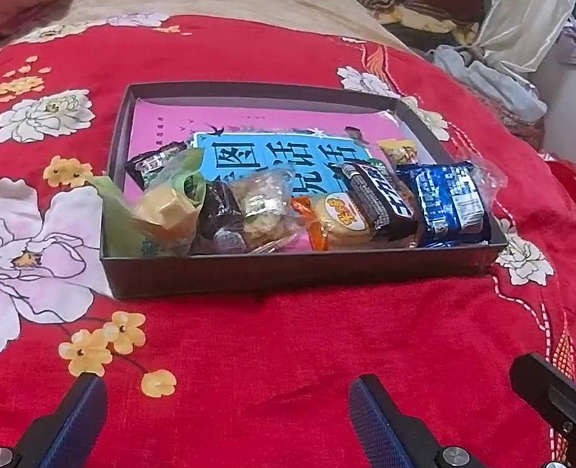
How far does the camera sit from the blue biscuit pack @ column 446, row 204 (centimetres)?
Around 26.2 cm
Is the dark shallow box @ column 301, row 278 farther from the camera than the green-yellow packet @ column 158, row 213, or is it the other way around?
The dark shallow box
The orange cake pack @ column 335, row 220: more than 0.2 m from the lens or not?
Yes
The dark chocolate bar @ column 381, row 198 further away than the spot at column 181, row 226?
Yes
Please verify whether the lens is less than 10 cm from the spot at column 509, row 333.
No
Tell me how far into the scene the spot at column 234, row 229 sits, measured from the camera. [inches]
Around 8.8 in
